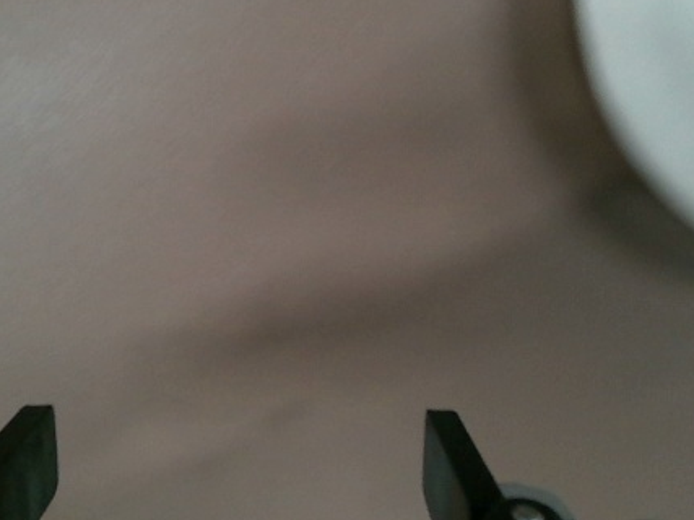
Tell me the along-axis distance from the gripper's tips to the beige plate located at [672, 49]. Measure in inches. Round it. approx. 2 inches
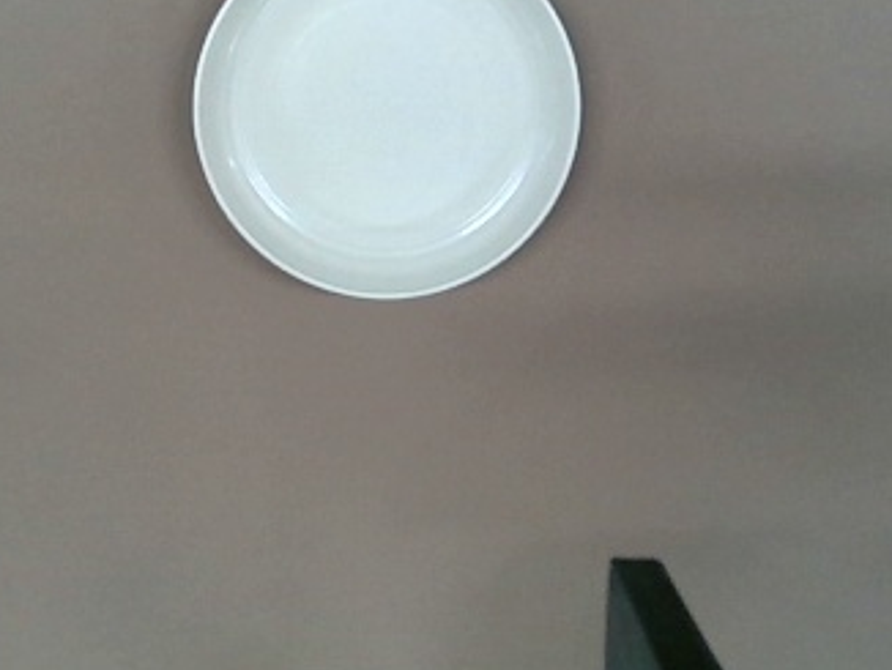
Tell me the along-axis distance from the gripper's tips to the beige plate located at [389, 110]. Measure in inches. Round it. approx. 16 inches
